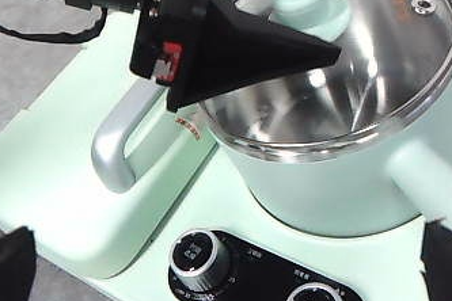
Looking at the image, is the lid located at (402, 2) situated on the gripper's left or right?
A) right
B) left
A
The lid located at (402, 2) — how far ahead of the fingertips along the approach axis?
A) 15.7 centimetres
B) 24.2 centimetres
B
